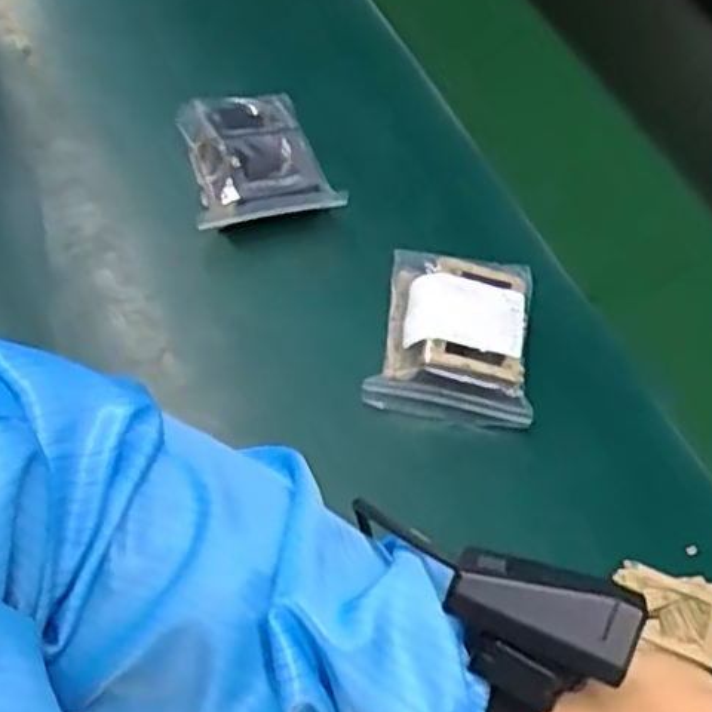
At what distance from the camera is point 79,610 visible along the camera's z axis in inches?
13.94

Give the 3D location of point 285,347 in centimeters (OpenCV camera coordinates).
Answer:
(-4.0, -0.5, 52.4)

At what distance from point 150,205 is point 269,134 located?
8.7 cm

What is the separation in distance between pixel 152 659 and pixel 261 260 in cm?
27.2

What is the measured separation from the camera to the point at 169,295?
0.544 m

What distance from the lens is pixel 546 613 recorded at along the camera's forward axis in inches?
12.74

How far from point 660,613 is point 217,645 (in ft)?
0.710

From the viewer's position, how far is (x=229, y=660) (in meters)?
0.344

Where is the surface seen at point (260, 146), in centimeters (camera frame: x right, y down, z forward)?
(-5.9, -13.1, 58.4)

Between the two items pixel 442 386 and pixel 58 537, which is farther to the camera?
pixel 442 386

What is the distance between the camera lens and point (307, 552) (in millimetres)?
359

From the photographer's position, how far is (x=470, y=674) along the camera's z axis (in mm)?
336

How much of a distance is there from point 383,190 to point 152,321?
16.3 cm

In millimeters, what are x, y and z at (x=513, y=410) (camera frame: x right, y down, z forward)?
(84, 29, 485)

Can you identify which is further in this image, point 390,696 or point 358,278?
point 358,278

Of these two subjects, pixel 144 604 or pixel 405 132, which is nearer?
pixel 144 604

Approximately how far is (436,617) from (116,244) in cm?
34.3

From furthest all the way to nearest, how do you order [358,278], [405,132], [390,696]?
[405,132] > [358,278] > [390,696]

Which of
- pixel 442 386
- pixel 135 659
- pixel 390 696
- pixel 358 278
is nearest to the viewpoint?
pixel 390 696

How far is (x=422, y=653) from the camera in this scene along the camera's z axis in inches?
12.75

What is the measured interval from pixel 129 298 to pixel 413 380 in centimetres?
17.6

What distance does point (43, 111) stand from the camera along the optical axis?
2.266 ft

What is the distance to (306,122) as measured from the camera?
599 millimetres
